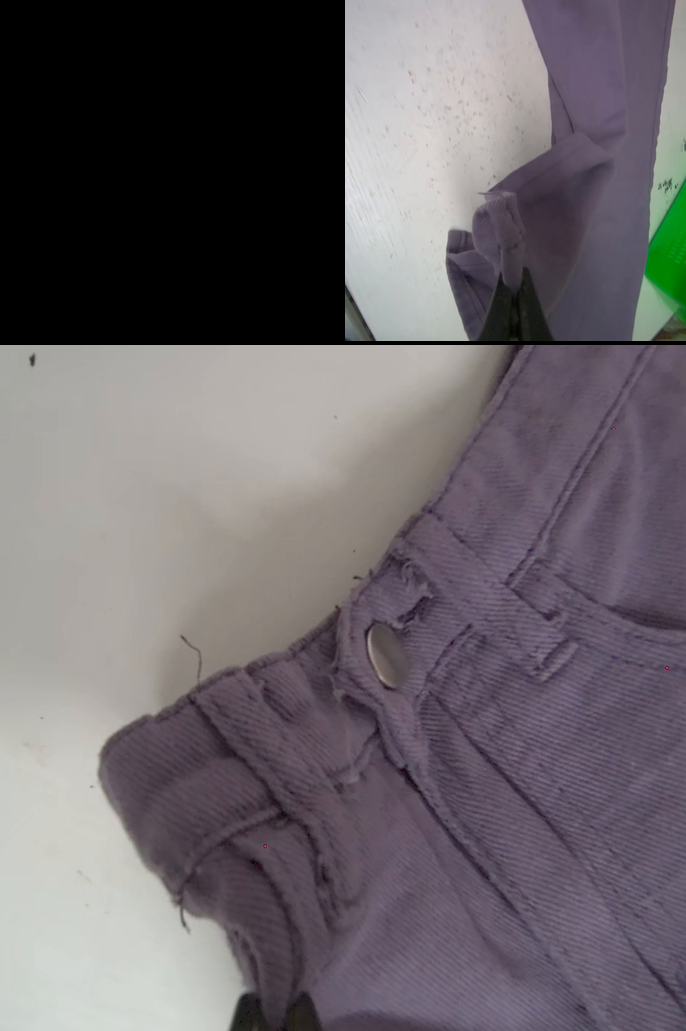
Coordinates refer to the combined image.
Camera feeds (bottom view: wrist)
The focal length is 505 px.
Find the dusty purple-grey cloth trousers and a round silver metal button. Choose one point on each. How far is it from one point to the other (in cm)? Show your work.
Dusty purple-grey cloth trousers: pixel (645, 795), depth ≈ 14.5 cm
Round silver metal button: pixel (385, 657), depth ≈ 13.8 cm
Gap in the image plane ≈ 8.5 cm
Depth gap = 14.5 - 13.8 = 0.7 cm
Total distance = √(gap in the image plane² + depth gap²) = √(8.5² + 0.7²) = 8.5 cm
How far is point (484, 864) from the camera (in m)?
0.142
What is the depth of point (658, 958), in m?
0.145
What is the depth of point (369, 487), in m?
0.161
